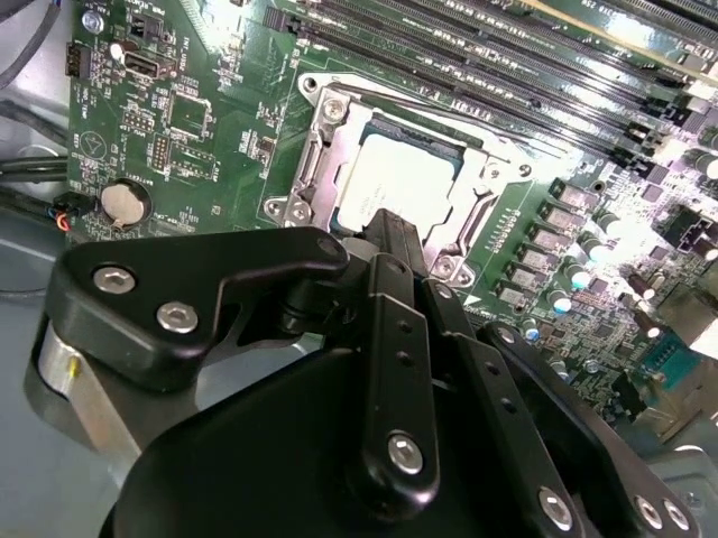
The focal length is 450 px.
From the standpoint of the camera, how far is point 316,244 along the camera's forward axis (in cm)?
11.1

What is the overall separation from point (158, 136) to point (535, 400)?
7.04 inches

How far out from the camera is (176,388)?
2.80 inches

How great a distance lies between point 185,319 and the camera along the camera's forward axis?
7.1 cm

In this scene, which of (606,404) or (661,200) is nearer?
(661,200)

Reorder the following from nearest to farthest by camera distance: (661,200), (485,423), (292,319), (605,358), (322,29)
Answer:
(485,423) → (292,319) → (322,29) → (661,200) → (605,358)

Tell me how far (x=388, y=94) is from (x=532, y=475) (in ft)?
0.48

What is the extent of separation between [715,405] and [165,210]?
0.26 meters

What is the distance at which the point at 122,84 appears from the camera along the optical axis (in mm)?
183

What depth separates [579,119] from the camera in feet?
0.56

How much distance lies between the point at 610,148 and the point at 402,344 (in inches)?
5.61

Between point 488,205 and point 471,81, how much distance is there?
5.0 centimetres

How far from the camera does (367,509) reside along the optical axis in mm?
60

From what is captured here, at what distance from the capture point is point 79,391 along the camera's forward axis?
71mm

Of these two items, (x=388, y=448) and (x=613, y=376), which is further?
(x=613, y=376)

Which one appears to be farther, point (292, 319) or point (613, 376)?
point (613, 376)

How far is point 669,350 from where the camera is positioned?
0.21m

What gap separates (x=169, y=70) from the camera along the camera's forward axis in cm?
17.7

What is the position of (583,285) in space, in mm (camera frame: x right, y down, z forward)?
(101, 8, 197)

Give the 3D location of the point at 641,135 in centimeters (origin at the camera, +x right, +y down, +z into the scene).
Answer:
(10.7, -5.0, 16.6)

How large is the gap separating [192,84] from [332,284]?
0.399 ft

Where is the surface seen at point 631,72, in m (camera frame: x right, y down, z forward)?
(0.100, -0.071, 0.161)

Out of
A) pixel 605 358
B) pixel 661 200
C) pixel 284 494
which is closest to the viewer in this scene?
pixel 284 494
